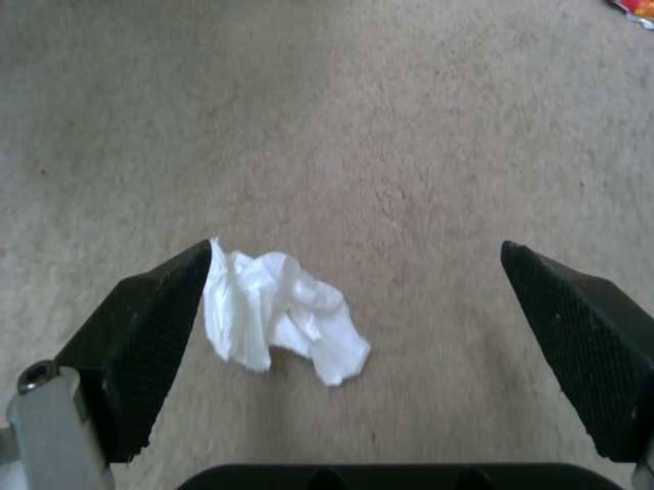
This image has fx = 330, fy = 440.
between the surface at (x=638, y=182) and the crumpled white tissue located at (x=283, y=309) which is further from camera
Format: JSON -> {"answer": "surface at (x=638, y=182)"}
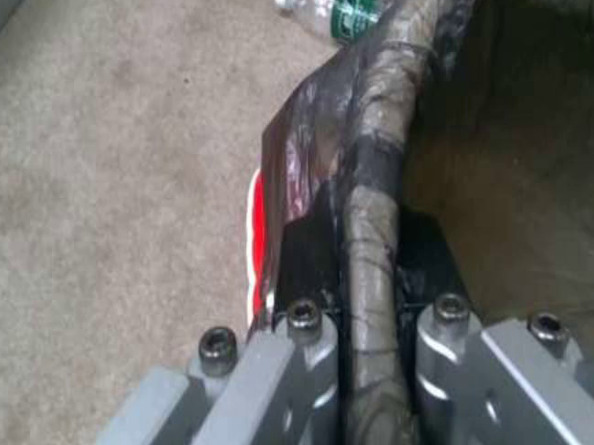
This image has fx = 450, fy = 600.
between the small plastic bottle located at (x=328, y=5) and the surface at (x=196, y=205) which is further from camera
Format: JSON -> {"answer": "small plastic bottle located at (x=328, y=5)"}
